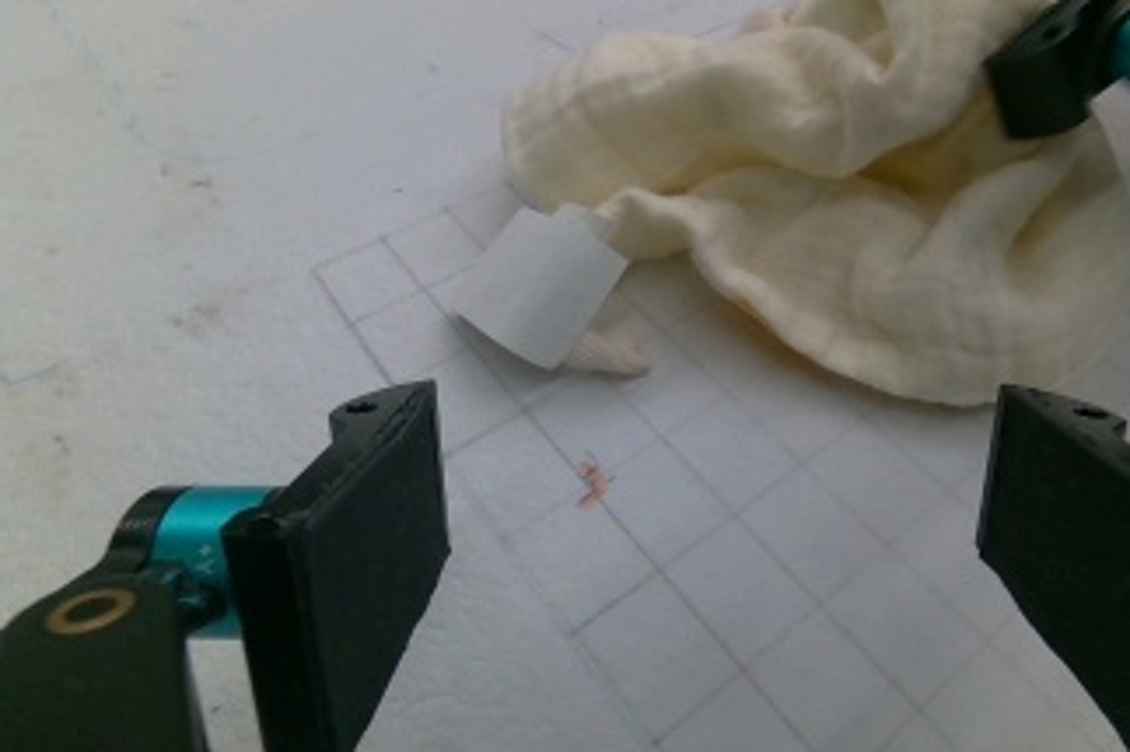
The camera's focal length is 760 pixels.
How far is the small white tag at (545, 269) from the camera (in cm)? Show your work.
Physical size ≈ 3.7 cm
Opposite edges: (496, 340), (587, 211)
Size in the image = √((587 − 496)² + (340 − 211)²) = 158 px
Distance = focal length × physical size / size in the image = 760 × 3.7 / 158 = 17.8 cm
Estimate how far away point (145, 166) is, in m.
0.221
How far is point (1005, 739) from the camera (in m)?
0.130
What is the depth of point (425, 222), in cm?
20.8
